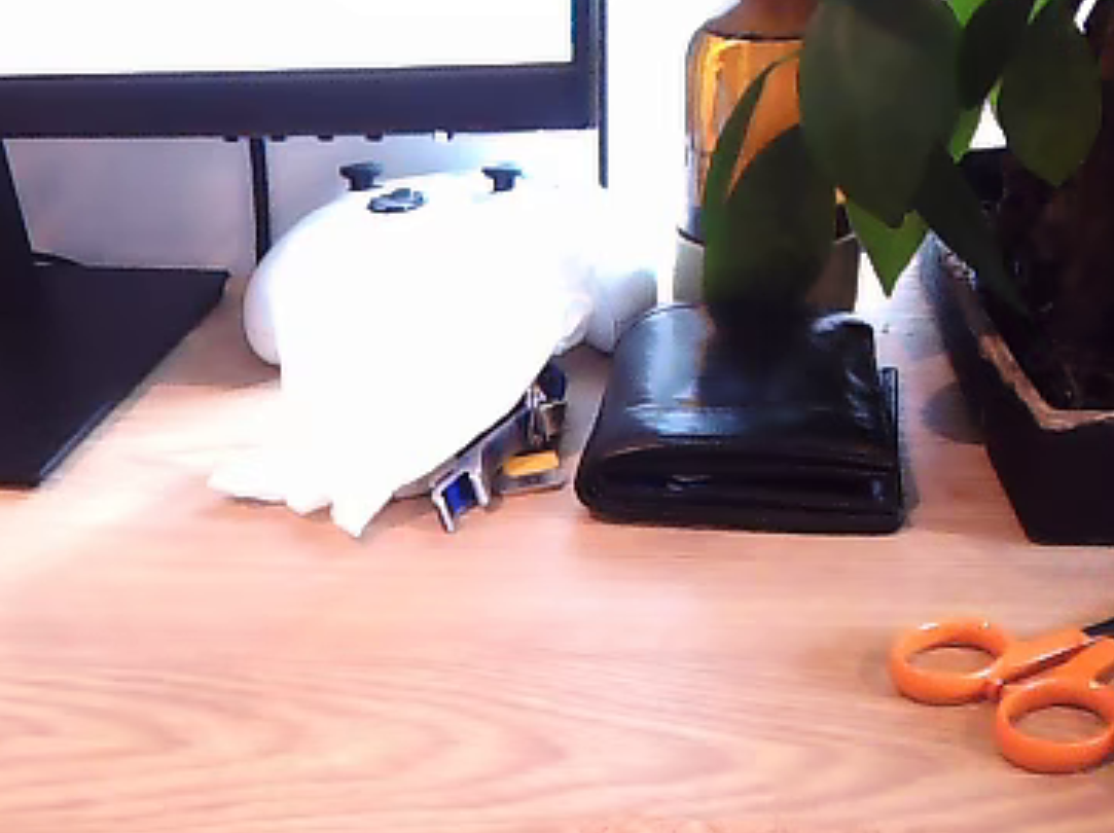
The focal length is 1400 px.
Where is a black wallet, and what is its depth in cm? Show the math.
Location: (748, 414)
Edges: (601, 415), (897, 423)
Size in the image = √((897 − 601)² + (423 − 415)²) = 296 px
Physical size ≈ 8.8 cm
Distance from the camera = focal length × physical size ÷ size in the image = 1400 × 8.8 ÷ 296 = 41.6 cm
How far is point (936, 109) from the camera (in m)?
0.361
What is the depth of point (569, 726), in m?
0.353
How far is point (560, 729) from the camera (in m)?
0.352
